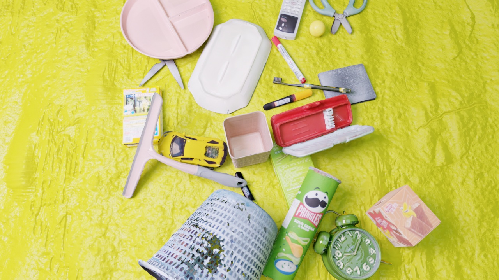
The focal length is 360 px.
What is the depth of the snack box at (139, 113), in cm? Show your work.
Opposite edges: (136, 88), (136, 145)
Physical span: about 13.4 cm
Span in the image = 145 - 88 = 57 px
Distance from the camera = focal length * physical span / span in the image = 360 * 13.4 / 57 = 84.6 cm
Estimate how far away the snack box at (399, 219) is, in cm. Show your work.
Opposite edges: (383, 196), (422, 239)
Physical span: about 11.9 cm
Span in the image = sqrt((422 - 383)^2 + (239 - 196)^2) = 58 px
Distance from the camera = focal length * physical span / span in the image = 360 * 11.9 / 58 = 73.9 cm
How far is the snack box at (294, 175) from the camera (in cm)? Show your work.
Opposite edges: (309, 155), (289, 207)
Physical span: about 12.4 cm
Span in the image = sqrt((309 - 289)^2 + (207 - 155)^2) = 56 px
Distance from the camera = focal length * physical span / span in the image = 360 * 12.4 / 56 = 79.7 cm
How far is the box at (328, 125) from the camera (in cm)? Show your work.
Opposite edges: (285, 154), (370, 126)
Physical span: about 19.1 cm
Span in the image = sqrt((370 - 285)^2 + (154 - 126)^2) = 89 px
Distance from the camera = focal length * physical span / span in the image = 360 * 19.1 / 89 = 77.3 cm
